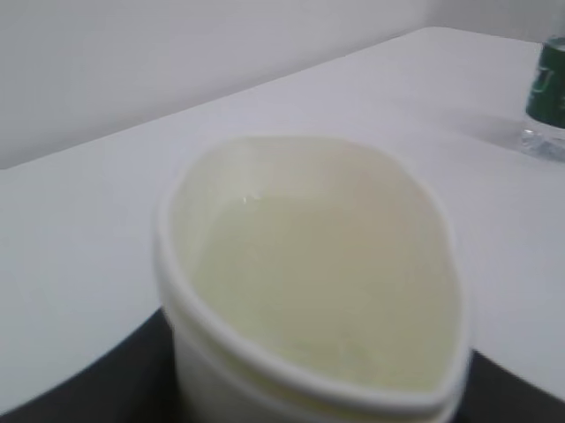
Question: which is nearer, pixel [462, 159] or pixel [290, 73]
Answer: Pixel [462, 159].

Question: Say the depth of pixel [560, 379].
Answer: Approx. 6.8 inches.

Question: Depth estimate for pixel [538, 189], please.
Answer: Approx. 11.7 inches.

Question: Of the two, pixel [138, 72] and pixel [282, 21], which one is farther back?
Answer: Pixel [282, 21].

